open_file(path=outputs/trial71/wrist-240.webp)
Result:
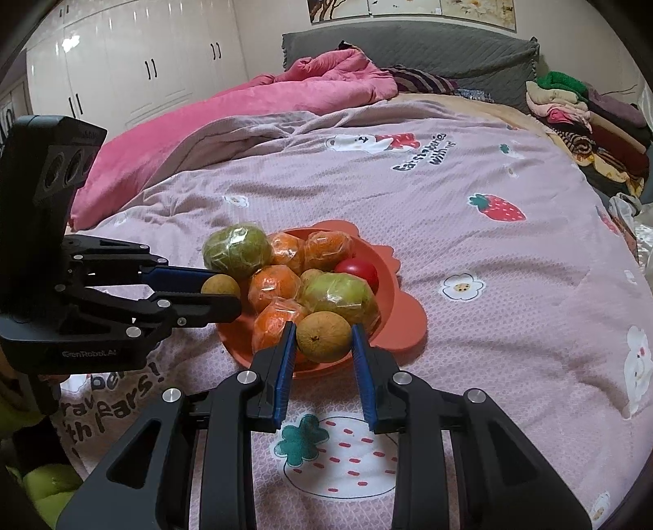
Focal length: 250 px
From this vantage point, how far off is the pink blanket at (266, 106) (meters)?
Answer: 0.496 meters
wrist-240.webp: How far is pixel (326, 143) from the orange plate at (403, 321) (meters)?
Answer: 0.381 meters
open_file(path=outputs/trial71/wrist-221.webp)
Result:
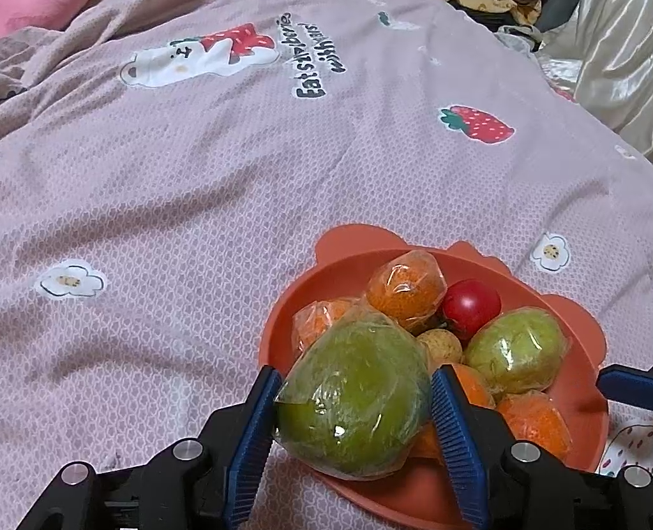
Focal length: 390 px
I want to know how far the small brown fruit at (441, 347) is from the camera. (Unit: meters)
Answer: 0.160 meters
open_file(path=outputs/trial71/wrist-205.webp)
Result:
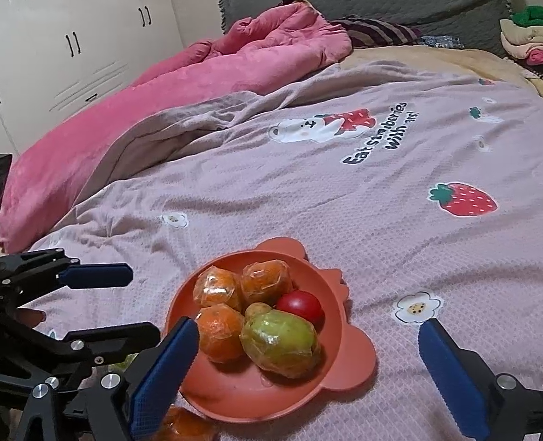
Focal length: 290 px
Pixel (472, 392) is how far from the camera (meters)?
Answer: 0.056 meters
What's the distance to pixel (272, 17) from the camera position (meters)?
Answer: 1.230 meters
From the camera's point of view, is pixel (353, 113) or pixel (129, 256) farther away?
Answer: Pixel (353, 113)
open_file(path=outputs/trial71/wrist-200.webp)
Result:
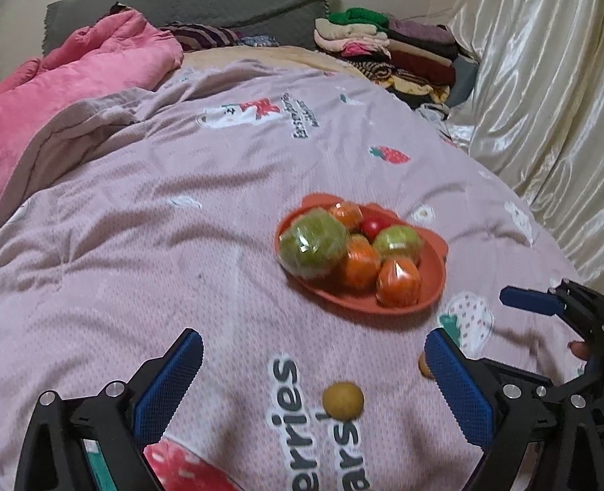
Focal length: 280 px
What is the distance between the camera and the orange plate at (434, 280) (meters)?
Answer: 0.223 meters
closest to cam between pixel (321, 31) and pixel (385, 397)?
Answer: Pixel (385, 397)
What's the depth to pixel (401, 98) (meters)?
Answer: 1.420 meters
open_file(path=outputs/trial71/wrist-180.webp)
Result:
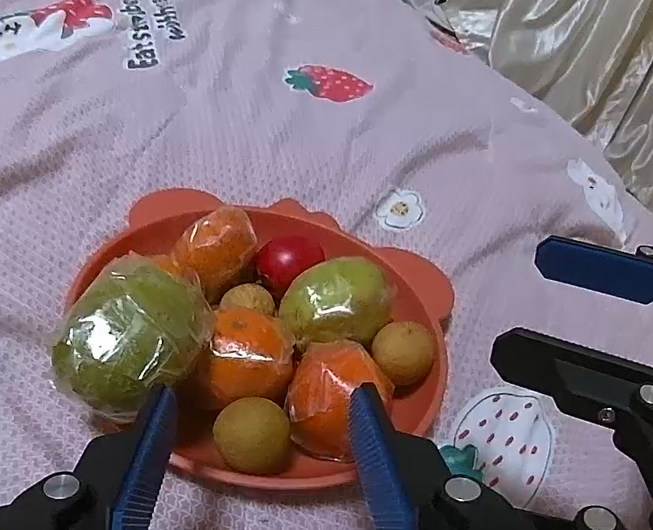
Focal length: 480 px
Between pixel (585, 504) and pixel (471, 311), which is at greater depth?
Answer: Pixel (471, 311)
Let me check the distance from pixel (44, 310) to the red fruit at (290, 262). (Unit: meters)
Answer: 0.109 meters
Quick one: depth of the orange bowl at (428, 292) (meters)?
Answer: 0.216 meters
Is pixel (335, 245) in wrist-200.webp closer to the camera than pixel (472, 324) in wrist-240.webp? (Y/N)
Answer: N
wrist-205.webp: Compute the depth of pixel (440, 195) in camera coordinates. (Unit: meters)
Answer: 0.259 meters
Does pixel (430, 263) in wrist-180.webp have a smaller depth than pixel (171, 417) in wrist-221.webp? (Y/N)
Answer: N
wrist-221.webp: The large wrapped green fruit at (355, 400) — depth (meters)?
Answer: 0.098 meters
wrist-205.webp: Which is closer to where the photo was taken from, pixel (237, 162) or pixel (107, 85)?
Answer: Pixel (237, 162)
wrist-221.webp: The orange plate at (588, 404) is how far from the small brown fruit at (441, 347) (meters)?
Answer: 0.078 meters
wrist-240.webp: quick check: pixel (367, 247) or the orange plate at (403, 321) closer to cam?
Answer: The orange plate at (403, 321)
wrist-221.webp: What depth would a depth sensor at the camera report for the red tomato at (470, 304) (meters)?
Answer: 0.174 meters
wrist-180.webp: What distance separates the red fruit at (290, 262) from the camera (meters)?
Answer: 0.212 meters
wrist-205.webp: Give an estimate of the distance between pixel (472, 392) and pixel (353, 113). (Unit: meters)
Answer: 0.472 meters
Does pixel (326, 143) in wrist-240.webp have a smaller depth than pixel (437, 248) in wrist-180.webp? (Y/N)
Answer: N
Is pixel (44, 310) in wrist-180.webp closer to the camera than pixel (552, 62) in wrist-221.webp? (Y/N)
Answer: Y
